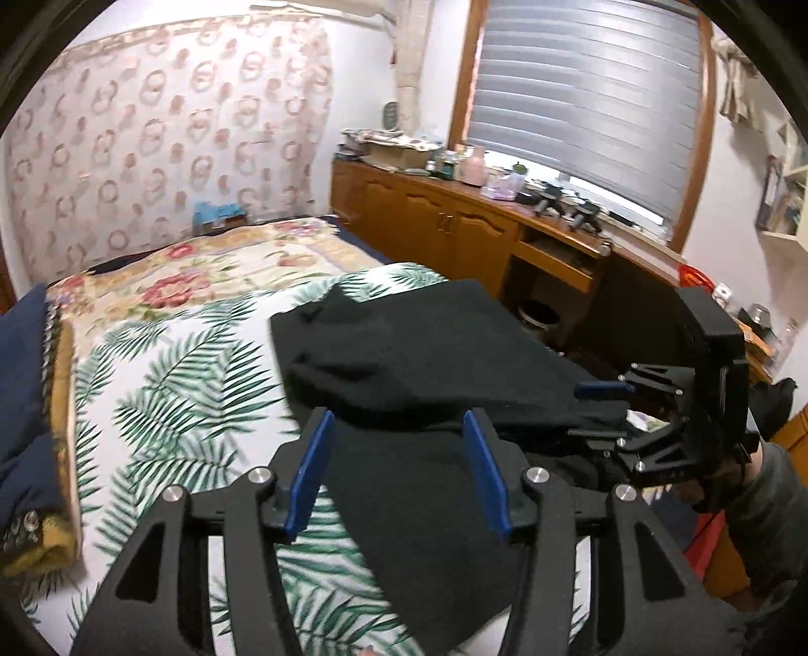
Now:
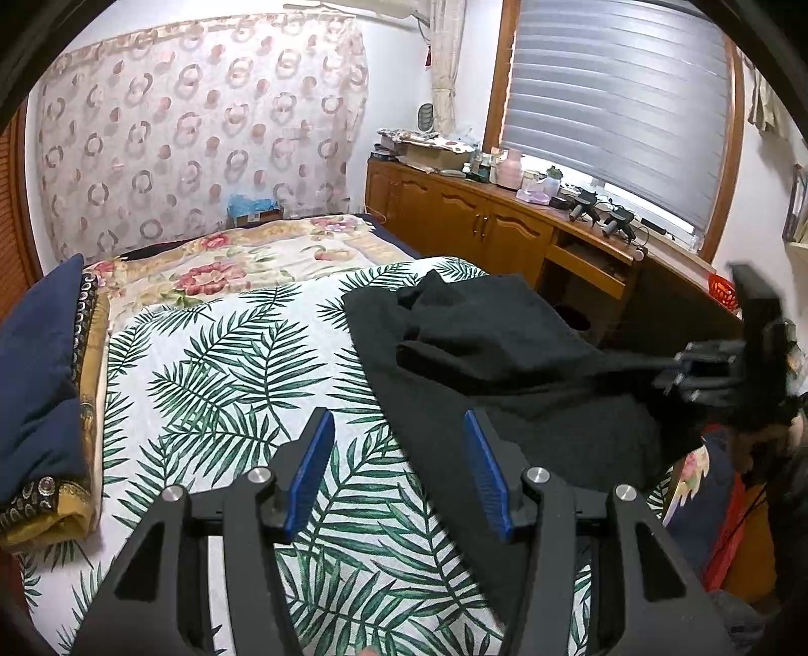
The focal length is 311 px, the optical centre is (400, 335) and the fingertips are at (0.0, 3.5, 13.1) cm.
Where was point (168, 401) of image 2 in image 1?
[133, 429]
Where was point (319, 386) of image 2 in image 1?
[272, 409]
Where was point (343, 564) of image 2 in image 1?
[301, 583]
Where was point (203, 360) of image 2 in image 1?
[163, 385]
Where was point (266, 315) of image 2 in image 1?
[222, 336]
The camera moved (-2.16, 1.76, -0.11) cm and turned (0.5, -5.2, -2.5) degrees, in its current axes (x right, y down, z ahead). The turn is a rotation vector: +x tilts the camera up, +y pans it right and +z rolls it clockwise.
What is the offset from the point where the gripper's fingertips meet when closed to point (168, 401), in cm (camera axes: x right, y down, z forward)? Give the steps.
Match in image 1: (133, 429)
Lens distortion: too large to triangulate
Depth ≈ 21.5 cm
Right of the camera ≈ -20.6 cm
Down from the camera ≈ 5.9 cm
Offset = (right, down, depth) - fingertips = (-20.6, 5.9, 21.5) - (0.0, 3.5, 13.1) = (-20.6, 2.4, 8.4) cm
Between the fingers? no
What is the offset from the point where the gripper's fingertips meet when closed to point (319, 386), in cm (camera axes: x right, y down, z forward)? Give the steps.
Match in image 1: (272, 409)
Lens distortion: too large to triangulate
Depth ≈ 26.0 cm
Right of the camera ≈ -7.0 cm
Down from the camera ≈ 4.4 cm
Offset = (right, down, depth) - fingertips = (-7.0, 4.4, 26.0) - (0.0, 3.5, 13.1) = (-7.0, 0.9, 12.9) cm
Between the fingers? no
